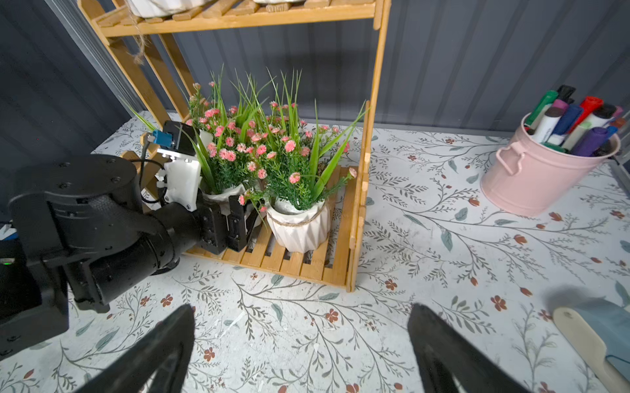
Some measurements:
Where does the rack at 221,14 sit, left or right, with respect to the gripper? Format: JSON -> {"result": "left"}
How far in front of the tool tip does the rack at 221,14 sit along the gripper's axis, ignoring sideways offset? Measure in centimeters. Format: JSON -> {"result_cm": 18}
